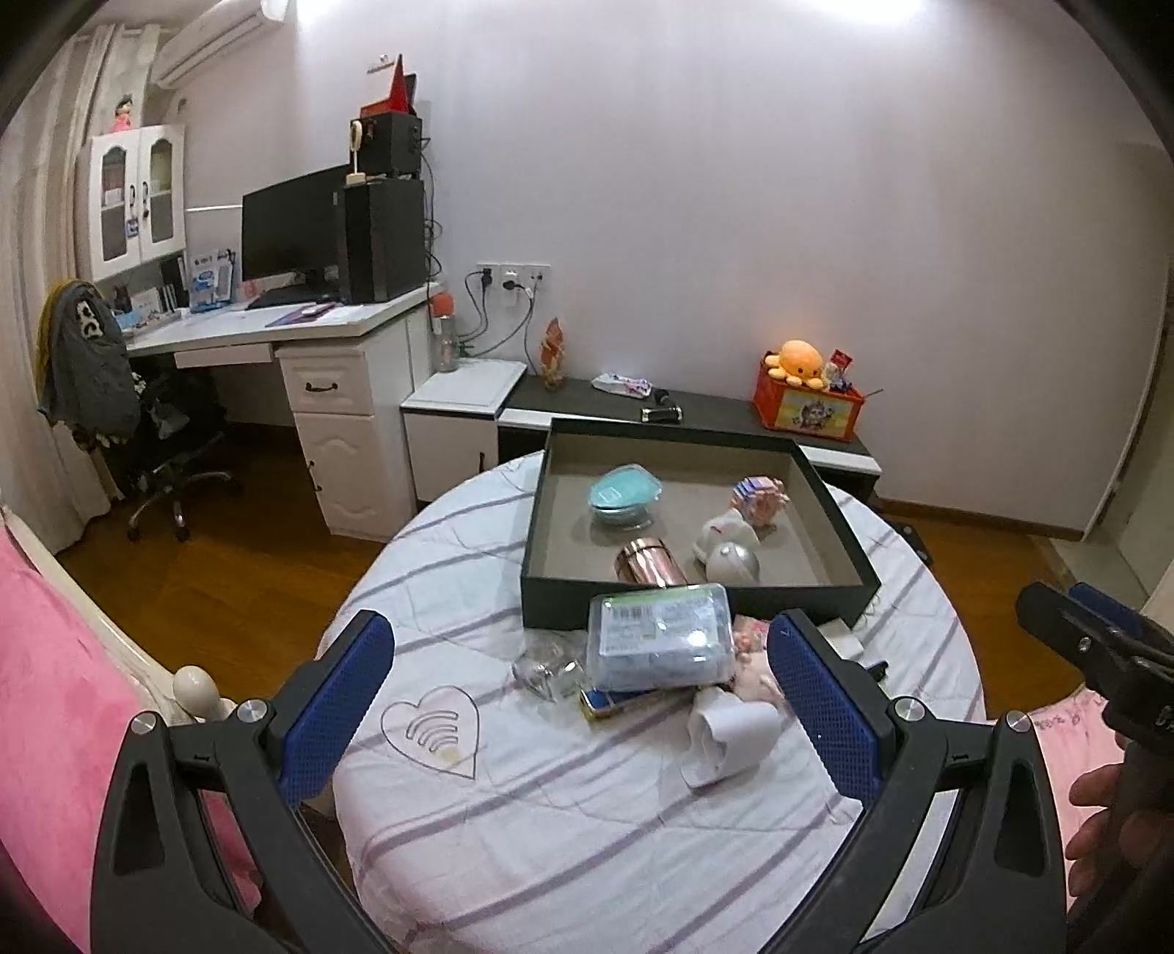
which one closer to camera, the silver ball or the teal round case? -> silver ball
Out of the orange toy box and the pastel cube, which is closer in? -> pastel cube
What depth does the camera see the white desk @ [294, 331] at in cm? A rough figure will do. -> 98
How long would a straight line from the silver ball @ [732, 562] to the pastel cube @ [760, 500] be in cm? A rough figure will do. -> 11
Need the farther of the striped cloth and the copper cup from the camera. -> copper cup
